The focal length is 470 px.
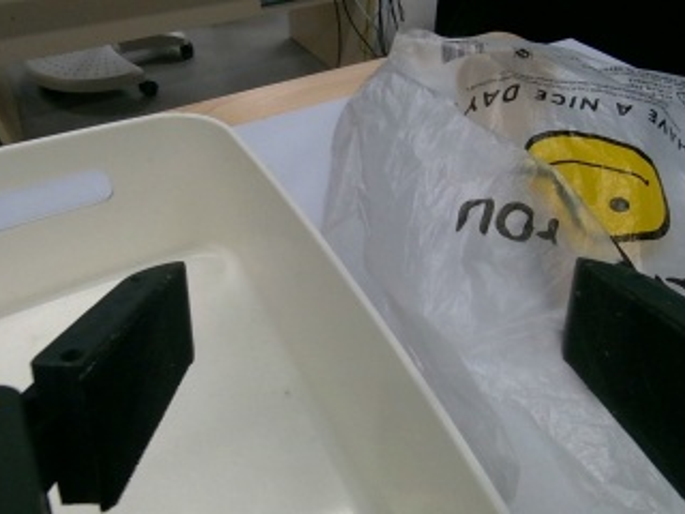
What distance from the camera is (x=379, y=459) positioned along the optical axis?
0.587 ft

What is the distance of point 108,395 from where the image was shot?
0.223 feet

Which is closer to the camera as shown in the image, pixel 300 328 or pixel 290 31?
pixel 300 328

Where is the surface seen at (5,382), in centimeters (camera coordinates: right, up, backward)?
(-17.1, -6.3, -22.8)

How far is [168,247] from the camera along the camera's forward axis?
11.16 inches

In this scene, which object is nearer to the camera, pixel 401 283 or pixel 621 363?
pixel 621 363

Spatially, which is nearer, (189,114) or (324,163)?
(189,114)

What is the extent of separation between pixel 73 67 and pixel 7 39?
1.694ft

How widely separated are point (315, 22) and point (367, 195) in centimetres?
172.7

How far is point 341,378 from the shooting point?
0.191m

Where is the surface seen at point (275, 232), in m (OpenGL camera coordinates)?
(-0.031, 0.011, -0.215)

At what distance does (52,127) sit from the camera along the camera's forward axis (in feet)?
5.013

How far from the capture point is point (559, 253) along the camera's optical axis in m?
0.302

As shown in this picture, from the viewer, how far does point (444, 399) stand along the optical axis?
0.781 ft

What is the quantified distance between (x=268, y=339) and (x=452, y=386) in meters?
0.100

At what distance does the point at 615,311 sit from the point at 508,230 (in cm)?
24.3

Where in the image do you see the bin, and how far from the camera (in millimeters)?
(302, 215), 185 millimeters

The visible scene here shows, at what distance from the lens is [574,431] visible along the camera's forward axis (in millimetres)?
227

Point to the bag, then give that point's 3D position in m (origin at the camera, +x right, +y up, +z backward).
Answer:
(516, 215), at (0.119, 0.028, -0.320)
